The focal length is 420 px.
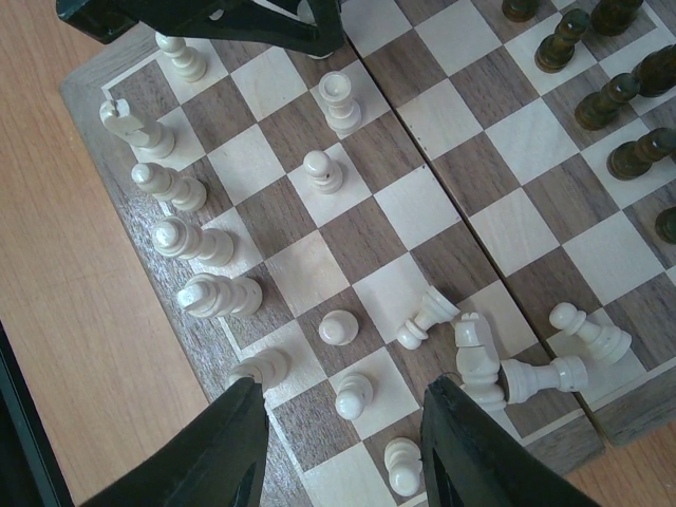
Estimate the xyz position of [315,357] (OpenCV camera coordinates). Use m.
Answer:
(-0.010, 0.047, 0.187)

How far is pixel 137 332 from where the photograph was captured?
0.23 metres

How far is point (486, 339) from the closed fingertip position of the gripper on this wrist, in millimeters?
93

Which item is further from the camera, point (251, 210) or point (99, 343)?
point (99, 343)

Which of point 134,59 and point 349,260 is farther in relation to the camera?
point 134,59

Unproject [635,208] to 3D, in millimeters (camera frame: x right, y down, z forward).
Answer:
(128, -19, 176)

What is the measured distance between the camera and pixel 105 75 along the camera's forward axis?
0.22 meters

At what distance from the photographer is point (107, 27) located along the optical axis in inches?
4.54

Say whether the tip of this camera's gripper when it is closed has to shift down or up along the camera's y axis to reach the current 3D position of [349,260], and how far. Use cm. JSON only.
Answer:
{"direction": "up", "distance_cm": 3.0}

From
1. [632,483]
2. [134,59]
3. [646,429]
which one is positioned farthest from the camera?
[134,59]

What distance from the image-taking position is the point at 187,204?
19.4cm

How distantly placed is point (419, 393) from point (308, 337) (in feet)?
0.18

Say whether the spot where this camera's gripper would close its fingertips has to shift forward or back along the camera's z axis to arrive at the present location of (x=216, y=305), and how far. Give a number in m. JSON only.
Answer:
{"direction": "forward", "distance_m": 0.054}

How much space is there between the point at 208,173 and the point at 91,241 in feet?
0.29

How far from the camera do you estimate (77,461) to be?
8.76 inches

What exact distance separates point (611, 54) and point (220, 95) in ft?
0.60

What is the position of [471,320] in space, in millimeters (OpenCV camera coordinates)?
(54, 27, 167)

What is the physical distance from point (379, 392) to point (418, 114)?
0.419 ft

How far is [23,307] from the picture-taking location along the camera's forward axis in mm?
236

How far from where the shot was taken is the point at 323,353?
0.19 m

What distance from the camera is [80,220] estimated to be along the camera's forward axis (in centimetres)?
23.7

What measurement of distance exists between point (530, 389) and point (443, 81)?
0.458ft

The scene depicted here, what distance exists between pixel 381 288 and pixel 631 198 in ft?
0.38

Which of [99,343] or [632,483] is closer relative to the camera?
[632,483]

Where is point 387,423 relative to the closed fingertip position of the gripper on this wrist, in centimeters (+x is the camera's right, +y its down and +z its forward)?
(2.0, 4.0, 8.5)

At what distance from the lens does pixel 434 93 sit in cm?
19.2

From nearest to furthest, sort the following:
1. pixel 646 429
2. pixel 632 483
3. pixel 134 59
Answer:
pixel 646 429, pixel 632 483, pixel 134 59
